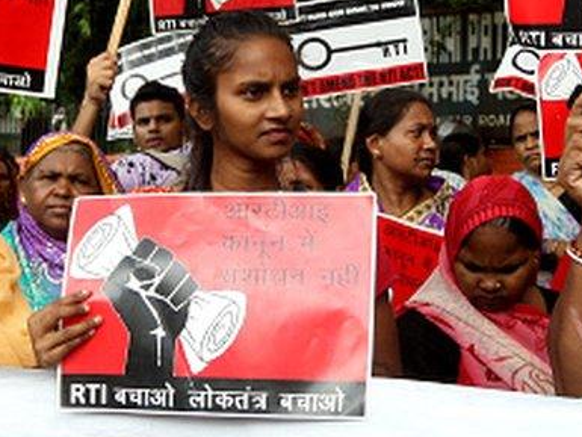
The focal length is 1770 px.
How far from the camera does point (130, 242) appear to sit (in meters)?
3.00

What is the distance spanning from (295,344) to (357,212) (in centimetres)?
24

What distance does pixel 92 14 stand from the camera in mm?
16744

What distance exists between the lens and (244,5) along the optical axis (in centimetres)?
697

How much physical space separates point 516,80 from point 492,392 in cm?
504

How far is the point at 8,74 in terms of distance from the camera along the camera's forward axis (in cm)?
566

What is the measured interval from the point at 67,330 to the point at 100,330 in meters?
0.05

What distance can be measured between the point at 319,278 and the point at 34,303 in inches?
91.0

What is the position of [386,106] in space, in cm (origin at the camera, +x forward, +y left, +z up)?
(626, -34, 40)

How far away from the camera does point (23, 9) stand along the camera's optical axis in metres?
5.72

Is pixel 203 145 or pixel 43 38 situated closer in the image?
pixel 203 145

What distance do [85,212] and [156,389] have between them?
1.06 ft

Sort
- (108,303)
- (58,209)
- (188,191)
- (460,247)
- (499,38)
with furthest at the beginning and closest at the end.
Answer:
(499,38) → (58,209) → (460,247) → (188,191) → (108,303)

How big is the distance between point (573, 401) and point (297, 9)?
4.36 meters

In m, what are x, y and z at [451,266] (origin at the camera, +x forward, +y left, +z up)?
(4.40, -0.40, -0.12)

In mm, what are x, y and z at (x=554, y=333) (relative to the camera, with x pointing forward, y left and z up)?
(2877, -431, -188)

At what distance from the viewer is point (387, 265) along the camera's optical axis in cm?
345

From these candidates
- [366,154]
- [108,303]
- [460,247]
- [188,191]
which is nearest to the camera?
[108,303]

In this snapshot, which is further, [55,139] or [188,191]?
[55,139]

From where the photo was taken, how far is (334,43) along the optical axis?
7.10 m

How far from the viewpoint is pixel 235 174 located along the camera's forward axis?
11.6 ft

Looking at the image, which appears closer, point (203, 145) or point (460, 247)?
point (203, 145)

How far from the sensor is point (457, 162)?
8.99 m
